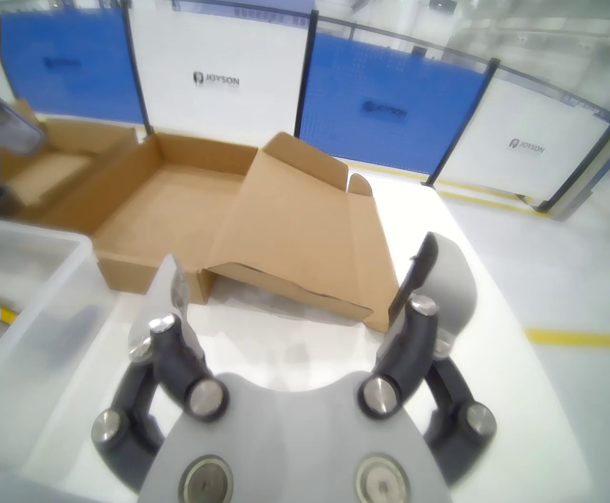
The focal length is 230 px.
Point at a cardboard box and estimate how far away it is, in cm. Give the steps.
Location: (276, 219)
Opposite edges: (74, 191), (385, 240)
Span in pixels = sqrt((385 - 74)**2 + (240 - 191)**2) = 315 px
Physical span ~ 48.9 cm
Distance = focal length * physical span / span in pixels = 230 * 48.9 / 315 = 35.7 cm
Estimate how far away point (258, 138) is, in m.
2.331
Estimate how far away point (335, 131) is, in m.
2.215
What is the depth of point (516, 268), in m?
1.814
